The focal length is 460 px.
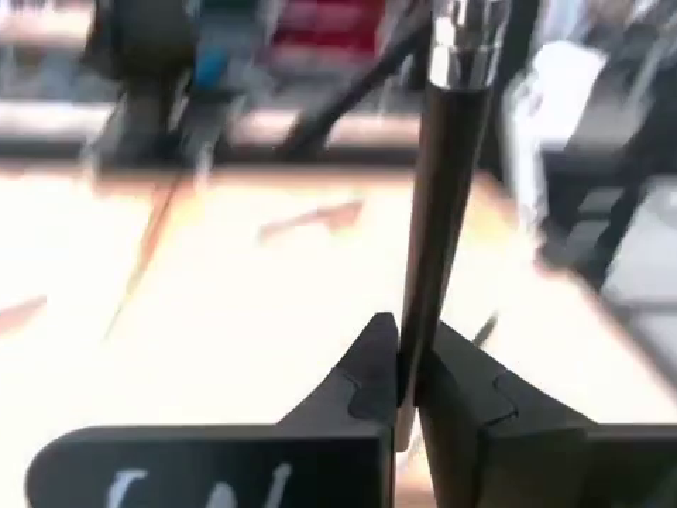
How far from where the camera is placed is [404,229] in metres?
0.405

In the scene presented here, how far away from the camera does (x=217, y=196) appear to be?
17.10 inches

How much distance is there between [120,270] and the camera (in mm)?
332

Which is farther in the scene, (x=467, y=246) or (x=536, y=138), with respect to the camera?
(x=536, y=138)

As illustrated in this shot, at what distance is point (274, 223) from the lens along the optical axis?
1.314 feet

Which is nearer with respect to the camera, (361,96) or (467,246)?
(467,246)

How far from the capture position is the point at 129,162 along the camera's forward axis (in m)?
0.466

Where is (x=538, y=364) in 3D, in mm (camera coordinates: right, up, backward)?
(124, -69, -275)

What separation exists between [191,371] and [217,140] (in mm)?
301

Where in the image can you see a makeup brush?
[444,212]

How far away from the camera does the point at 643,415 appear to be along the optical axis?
246 mm

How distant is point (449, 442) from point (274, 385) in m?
0.191

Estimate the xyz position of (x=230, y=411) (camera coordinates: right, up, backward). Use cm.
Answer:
(-5.5, -8.1, -23.8)

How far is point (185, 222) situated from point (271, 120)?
21.7 cm

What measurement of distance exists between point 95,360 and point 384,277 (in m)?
0.194

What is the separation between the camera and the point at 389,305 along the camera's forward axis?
31.6cm

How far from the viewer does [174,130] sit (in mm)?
472

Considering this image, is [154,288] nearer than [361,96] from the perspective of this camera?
Yes
